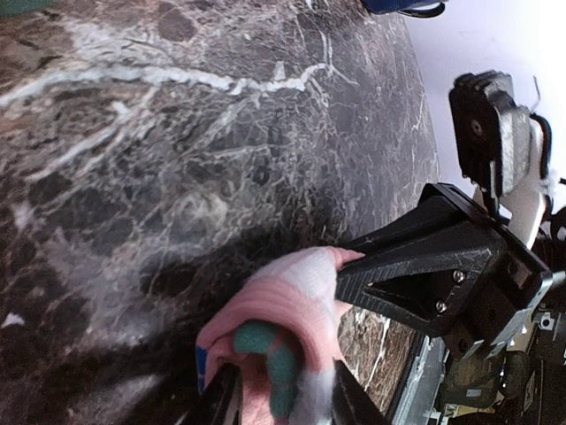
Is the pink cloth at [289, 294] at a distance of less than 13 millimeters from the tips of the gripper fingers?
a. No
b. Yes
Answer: a
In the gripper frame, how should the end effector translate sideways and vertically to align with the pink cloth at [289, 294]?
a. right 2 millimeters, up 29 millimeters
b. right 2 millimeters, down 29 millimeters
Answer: a
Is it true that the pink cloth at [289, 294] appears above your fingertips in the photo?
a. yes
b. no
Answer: a
